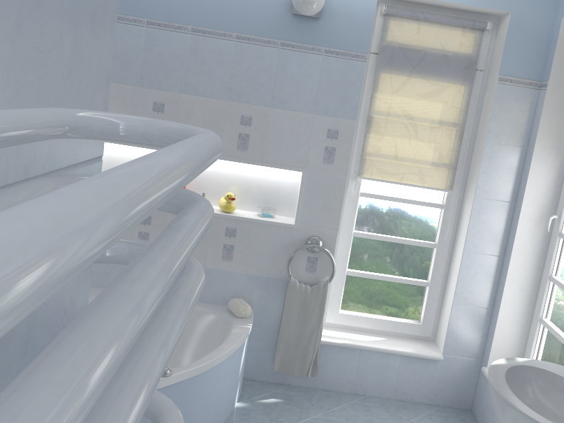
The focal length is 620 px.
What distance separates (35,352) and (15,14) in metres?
0.26

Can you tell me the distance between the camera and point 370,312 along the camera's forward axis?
398 centimetres

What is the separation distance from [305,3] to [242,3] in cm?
40

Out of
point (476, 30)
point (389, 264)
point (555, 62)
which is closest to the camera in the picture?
point (555, 62)

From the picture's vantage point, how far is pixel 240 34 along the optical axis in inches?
137

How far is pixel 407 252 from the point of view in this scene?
3900 millimetres

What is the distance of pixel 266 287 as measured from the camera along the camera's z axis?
3.75 meters

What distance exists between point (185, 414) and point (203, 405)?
0.13 meters

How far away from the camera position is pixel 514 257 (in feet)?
11.8

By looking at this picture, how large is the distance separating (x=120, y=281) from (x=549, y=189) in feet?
12.0

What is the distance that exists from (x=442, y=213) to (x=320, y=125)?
3.20ft

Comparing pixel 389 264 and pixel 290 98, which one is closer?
pixel 290 98

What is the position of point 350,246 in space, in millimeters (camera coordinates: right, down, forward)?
(428, 217, 3882)

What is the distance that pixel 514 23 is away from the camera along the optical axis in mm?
3434

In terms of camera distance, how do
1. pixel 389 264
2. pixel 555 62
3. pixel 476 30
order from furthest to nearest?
1. pixel 389 264
2. pixel 476 30
3. pixel 555 62

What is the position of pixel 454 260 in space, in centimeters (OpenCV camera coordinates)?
(107, 30, 383)

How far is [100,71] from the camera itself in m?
0.55

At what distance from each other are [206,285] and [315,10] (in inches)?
67.3

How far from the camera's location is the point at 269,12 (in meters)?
3.45

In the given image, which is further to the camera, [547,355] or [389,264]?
[389,264]

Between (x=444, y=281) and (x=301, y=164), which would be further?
(x=444, y=281)

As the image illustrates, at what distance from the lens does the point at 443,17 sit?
3559mm

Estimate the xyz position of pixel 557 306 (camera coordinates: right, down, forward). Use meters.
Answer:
(1.51, 0.52, 3.36)
